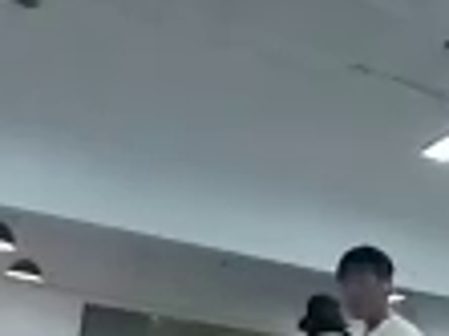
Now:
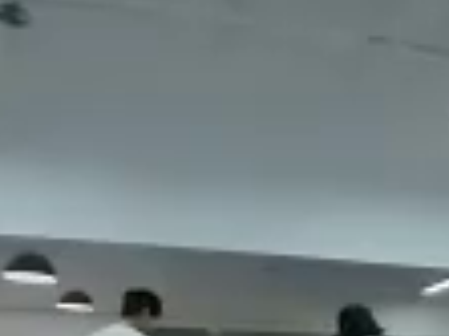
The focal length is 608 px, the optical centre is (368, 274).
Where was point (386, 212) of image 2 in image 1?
[343, 226]
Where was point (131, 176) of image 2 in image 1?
[105, 160]
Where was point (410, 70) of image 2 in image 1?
[385, 99]
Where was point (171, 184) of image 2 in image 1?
[143, 173]
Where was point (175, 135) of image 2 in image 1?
[153, 126]
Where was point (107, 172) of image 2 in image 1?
[83, 152]
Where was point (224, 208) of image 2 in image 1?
[191, 203]
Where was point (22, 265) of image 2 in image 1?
out of view
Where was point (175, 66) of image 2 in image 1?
[162, 60]
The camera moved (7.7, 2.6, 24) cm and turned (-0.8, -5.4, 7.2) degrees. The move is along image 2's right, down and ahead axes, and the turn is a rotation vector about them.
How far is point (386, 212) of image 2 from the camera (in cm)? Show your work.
Same point in image 1: (343, 226)
Lens distortion: small
Corrected for the turn = (343, 226) rotated by (0.8, 5.4, -7.2) degrees = (394, 217)
Disparity in x = 394 - 386 = 8 px, too small to triangulate
Depth by eye: about 480.7 cm
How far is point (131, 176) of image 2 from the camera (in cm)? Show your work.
Same point in image 1: (105, 160)
Lens distortion: too large to triangulate
Depth by eye: about 420.1 cm
